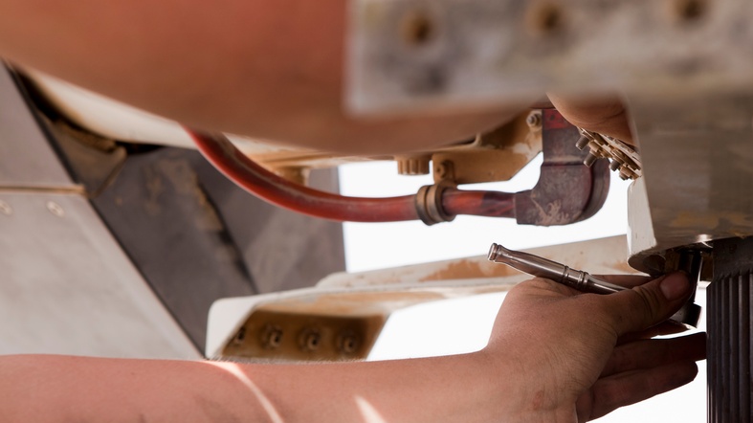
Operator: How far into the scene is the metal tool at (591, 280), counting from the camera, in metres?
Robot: 1.23
